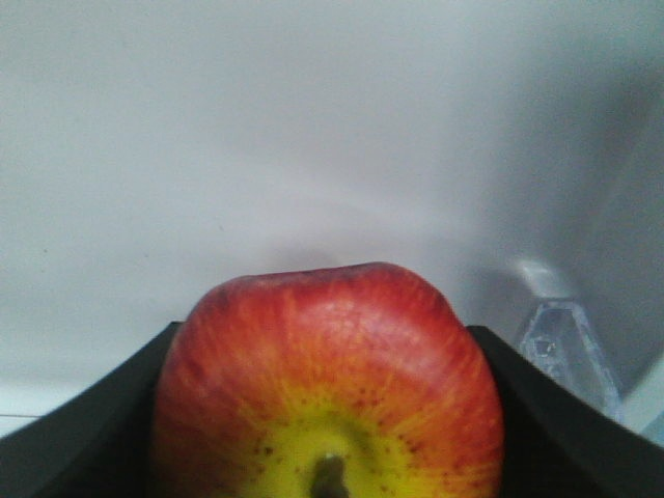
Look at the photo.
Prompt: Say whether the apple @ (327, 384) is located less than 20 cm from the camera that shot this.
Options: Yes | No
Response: Yes

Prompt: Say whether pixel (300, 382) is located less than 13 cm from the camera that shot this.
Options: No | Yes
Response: Yes

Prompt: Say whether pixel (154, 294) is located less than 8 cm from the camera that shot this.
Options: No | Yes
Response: No

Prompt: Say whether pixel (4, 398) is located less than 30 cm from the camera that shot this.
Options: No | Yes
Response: Yes

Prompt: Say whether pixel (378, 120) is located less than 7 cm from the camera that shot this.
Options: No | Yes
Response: No

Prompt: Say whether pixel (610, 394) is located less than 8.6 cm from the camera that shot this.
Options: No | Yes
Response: No

